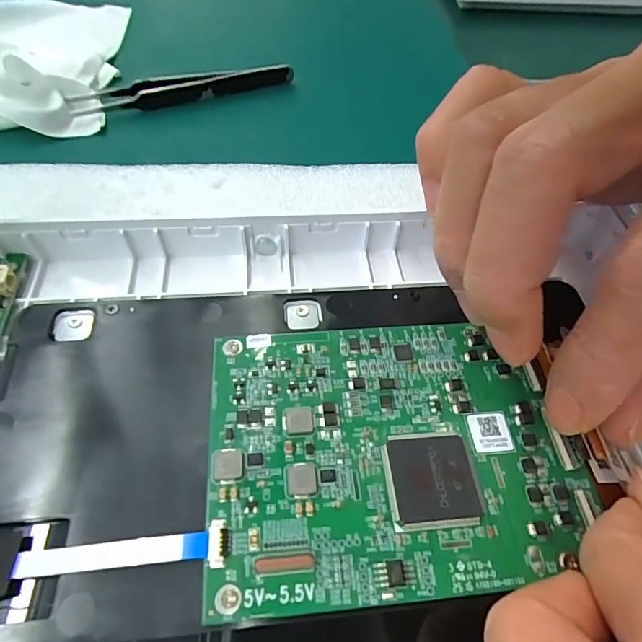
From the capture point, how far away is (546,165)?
87 mm

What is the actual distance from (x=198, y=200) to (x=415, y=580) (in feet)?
0.502

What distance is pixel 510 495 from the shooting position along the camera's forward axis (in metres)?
0.110

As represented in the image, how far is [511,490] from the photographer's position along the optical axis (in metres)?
0.110

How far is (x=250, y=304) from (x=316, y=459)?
0.056 meters

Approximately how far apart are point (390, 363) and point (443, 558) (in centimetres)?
5.0

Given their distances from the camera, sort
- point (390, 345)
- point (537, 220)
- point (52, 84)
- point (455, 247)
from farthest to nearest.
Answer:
point (52, 84) → point (390, 345) → point (455, 247) → point (537, 220)

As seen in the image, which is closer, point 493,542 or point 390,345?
point 493,542

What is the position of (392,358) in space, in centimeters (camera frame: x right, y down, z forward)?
(2.1, 1.1, 13.0)

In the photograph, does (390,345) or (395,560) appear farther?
(390,345)

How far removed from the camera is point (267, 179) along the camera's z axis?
0.194 metres

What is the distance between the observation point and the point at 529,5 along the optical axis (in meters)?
0.408

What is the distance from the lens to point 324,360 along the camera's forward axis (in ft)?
0.420

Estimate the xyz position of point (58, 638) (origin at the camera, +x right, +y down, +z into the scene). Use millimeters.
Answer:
(-54, 65, 93)

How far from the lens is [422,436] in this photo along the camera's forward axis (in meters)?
0.116

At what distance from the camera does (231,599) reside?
9.5cm

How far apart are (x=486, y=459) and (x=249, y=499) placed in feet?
0.196

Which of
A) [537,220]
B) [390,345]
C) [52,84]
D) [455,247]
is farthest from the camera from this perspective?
[52,84]

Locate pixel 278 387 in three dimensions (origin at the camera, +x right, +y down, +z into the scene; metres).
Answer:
(-0.012, 0.018, 0.123)

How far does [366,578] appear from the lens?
98mm

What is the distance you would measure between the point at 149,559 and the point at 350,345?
72 millimetres

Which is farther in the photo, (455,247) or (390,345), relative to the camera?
(390,345)

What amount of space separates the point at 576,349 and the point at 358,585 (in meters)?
0.072
